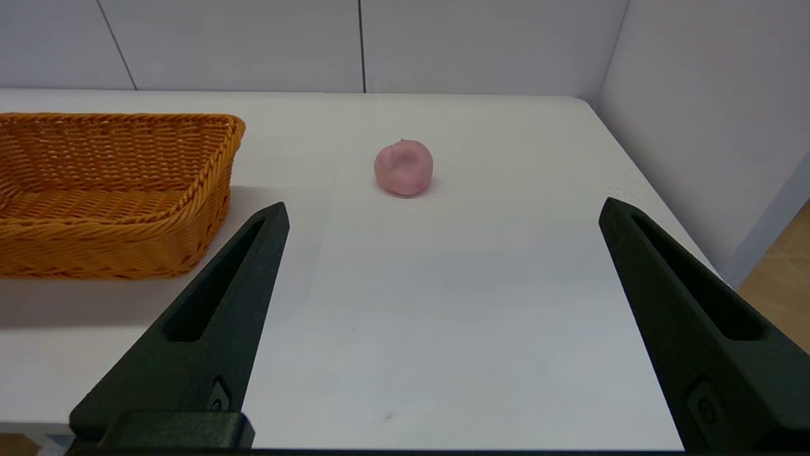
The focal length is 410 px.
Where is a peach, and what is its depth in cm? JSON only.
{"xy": [404, 167], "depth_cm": 45.0}
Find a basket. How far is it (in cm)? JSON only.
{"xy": [107, 189], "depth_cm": 45.7}
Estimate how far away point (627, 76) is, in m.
0.599
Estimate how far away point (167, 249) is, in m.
0.329
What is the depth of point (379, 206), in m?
0.446
